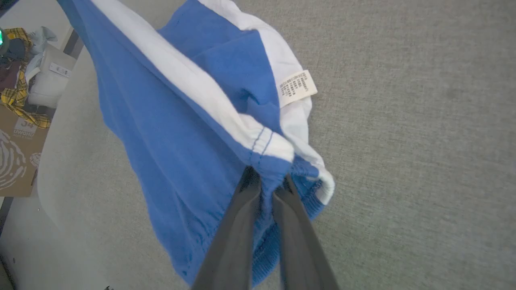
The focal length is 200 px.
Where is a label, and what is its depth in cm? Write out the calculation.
Location: (297, 88)
Edge pixels: (278, 95), (312, 80)
Span in the image = √((312 - 278)² + (95 - 80)²) = 37 px
Real span ≈ 2.7 cm
Depth = focal length × real span / span in the image = 200 × 2.7 / 37 = 14.6 cm
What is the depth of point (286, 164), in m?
0.083
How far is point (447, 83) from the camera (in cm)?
11.5
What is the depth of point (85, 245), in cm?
25.7
